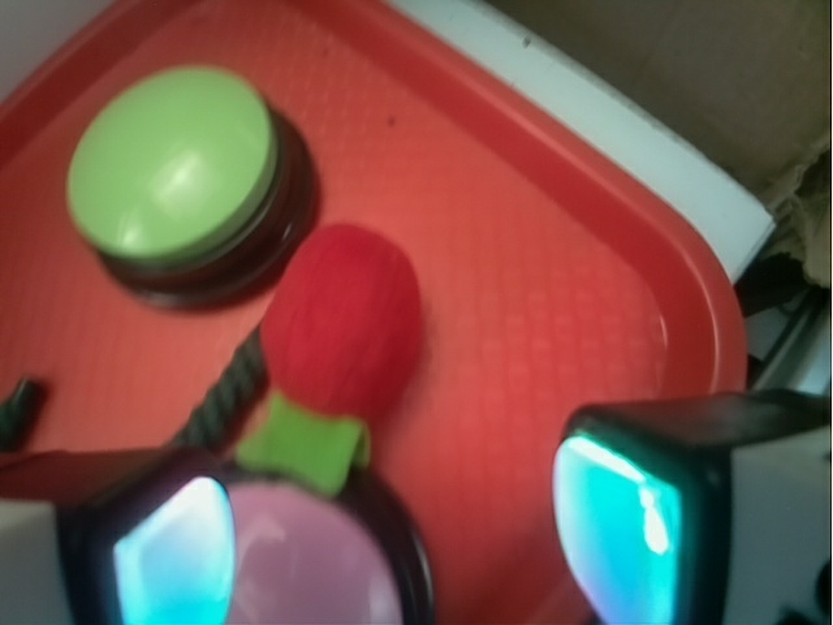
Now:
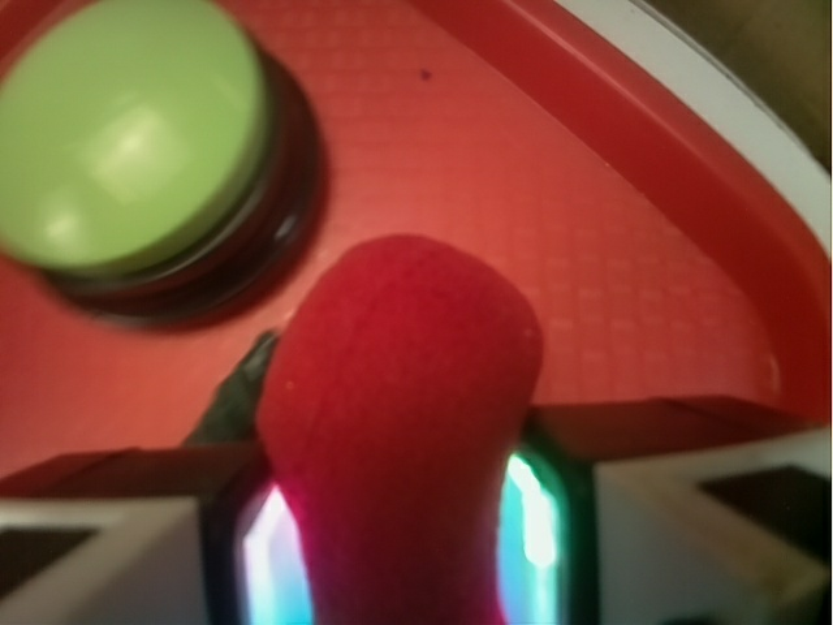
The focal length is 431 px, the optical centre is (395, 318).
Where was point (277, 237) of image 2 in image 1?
[283, 239]
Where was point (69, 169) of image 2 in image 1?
[140, 193]
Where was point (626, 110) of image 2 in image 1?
[534, 139]
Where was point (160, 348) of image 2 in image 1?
[196, 323]
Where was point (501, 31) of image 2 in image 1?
[445, 87]
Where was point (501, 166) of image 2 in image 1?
[446, 185]
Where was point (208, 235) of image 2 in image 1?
[233, 236]
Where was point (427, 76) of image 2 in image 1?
[392, 122]
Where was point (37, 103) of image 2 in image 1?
[113, 148]
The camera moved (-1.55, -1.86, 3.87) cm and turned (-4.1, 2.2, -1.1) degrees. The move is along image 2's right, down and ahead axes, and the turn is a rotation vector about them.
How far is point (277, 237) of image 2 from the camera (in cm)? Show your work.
In image 1: (283, 239)
Lens distortion: small
Corrected for the turn = (283, 239) rotated by (4.1, -2.2, 1.1) degrees = (265, 203)
Disparity in y = 203 - 237 = -34 px
Pixels from centre = 203 - 318 = -115 px
Depth = (focal length * move down - pixels from centre * move ahead) / disparity = (431 * (-1.86) - (-115) * 3.87) / (-34) = (-801.66 - (-445.05)) / (-34) = -356.61 / (-34) = 10.5 cm
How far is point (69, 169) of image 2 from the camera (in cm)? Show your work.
In image 1: (140, 193)
Lens distortion: too large to triangulate
Estimated depth ~ 8.3 cm
